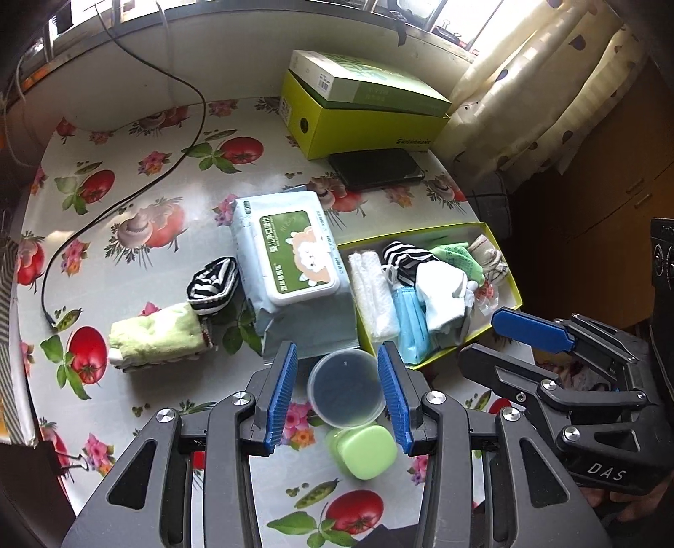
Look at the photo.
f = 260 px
Of pixel (452, 226) and pixel (295, 266), which is a longer way from the camera?
Answer:
Pixel (452, 226)
I want to know how far pixel (322, 197) is from the camera. Roughly is fine.
Answer:
About 34 centimeters
please estimate depth for pixel (130, 288)
Roughly is fine.
Answer:
About 23 centimeters
Tell me the distance from the camera to pixel (173, 156). Roughly is fine.
Answer:
About 30 centimeters
How far apart, point to point, are pixel (536, 243) and pixel (295, 266)? Roughly is fine.
Answer:
About 103 centimeters
